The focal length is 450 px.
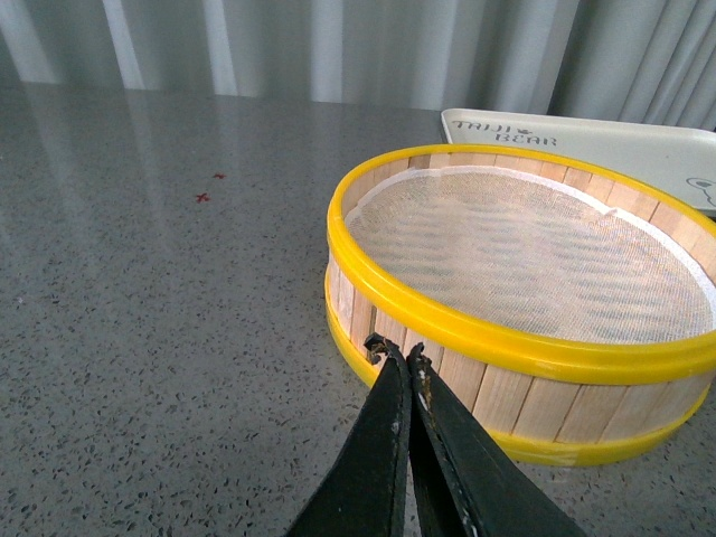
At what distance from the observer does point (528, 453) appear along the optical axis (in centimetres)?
18.6

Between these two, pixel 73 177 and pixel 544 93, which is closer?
pixel 73 177

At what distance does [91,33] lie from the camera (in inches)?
25.06

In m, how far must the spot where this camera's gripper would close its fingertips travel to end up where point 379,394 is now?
0.019

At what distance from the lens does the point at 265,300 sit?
27.2cm

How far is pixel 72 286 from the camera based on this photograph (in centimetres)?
27.3

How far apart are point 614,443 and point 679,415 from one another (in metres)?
0.036

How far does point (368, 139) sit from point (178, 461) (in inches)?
17.68

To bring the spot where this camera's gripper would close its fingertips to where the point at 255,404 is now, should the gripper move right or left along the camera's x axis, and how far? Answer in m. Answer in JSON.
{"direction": "left", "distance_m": 0.056}

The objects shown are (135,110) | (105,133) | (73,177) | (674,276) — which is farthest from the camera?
(135,110)

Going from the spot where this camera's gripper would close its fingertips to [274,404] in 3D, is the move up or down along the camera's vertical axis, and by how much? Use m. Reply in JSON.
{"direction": "down", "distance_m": 0.039}

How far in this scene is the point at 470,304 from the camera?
0.236 metres

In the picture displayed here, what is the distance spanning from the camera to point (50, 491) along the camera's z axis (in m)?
0.169

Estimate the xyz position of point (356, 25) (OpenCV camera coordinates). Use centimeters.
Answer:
(-0.2, -33.6, 59.6)

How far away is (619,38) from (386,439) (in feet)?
2.308

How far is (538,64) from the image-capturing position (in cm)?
60.3

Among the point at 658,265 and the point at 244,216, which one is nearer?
the point at 658,265

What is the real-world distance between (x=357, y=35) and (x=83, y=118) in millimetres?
373

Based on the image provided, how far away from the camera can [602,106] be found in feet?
2.103

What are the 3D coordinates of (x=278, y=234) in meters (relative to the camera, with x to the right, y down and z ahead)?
(-0.060, -0.031, 0.339)

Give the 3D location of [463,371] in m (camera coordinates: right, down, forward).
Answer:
(0.042, 0.038, 0.175)

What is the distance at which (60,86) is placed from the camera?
681 millimetres

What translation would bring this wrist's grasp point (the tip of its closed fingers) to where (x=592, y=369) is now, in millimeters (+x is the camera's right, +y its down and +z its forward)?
(74, 12, 55)

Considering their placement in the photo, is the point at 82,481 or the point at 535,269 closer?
the point at 82,481

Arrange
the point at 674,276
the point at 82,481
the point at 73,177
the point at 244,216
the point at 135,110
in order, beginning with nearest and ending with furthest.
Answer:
1. the point at 82,481
2. the point at 674,276
3. the point at 244,216
4. the point at 73,177
5. the point at 135,110

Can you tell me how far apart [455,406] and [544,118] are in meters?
0.651

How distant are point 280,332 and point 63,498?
11.9cm
